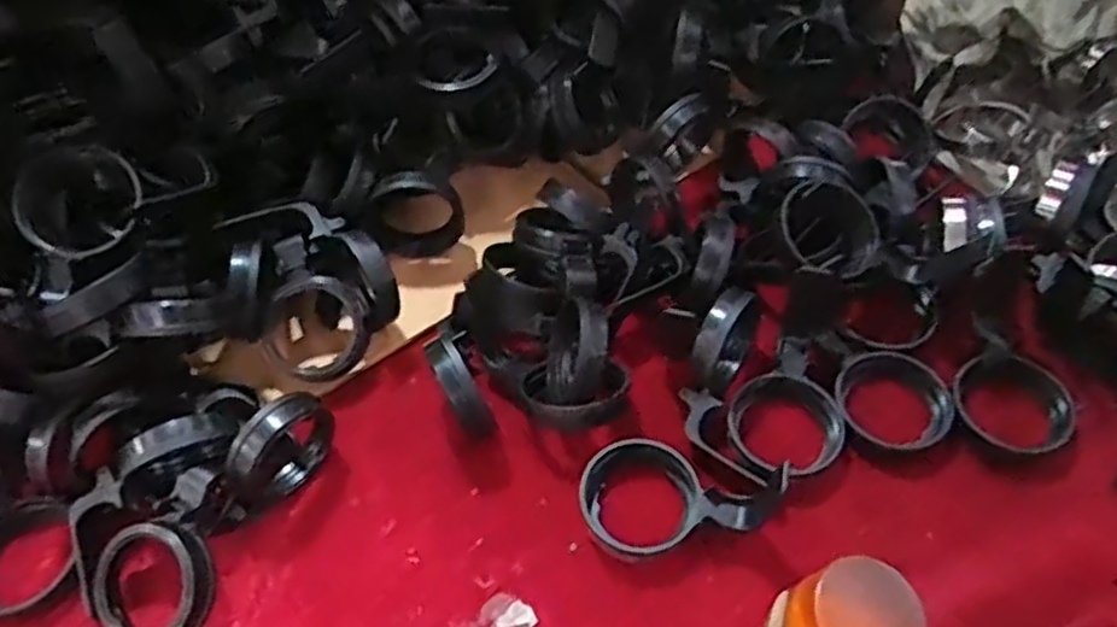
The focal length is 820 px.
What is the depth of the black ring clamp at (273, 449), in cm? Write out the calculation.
Edges: (324, 404), (234, 495)
Actual size ≈ 8.0 cm
Size in the image = √((324 − 234)² + (495 − 404)²) = 128 px
Distance from the camera = focal length × actual size / size in the image = 820 × 8.0 / 128 = 51.2 cm
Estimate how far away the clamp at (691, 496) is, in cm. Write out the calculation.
Edges: (581, 475), (775, 510)
Actual size ≈ 11.8 cm
Size in the image = √((775 − 581)² + (510 − 475)²) = 197 px
Distance from the camera = focal length × actual size / size in the image = 820 × 11.8 / 197 = 49.1 cm
